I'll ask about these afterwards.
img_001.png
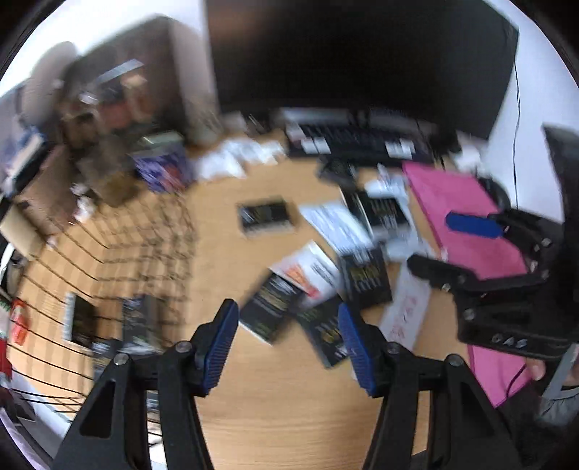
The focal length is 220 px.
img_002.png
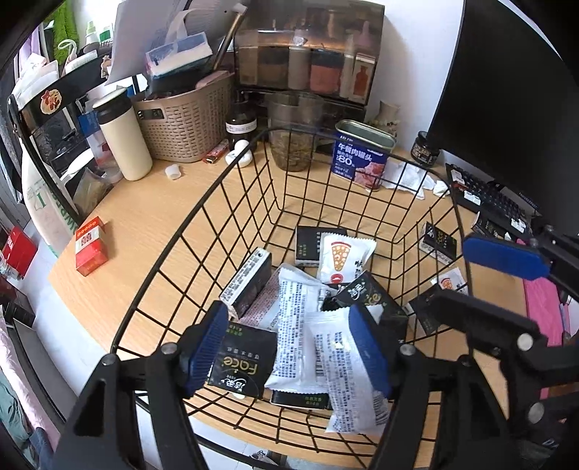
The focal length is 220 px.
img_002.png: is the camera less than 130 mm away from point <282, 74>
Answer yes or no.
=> No
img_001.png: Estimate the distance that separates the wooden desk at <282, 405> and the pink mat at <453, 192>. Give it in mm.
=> 438 mm
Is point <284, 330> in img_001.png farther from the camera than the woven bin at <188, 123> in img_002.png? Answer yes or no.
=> No
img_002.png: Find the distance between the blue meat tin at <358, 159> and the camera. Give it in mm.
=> 308 mm
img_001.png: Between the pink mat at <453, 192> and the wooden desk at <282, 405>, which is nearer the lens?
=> The wooden desk
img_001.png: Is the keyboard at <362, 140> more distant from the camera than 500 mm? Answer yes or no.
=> No
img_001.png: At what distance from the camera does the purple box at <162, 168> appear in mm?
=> 287 mm
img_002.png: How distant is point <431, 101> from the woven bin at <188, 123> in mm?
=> 483 mm
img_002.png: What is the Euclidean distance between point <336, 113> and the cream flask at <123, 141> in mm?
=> 368 mm
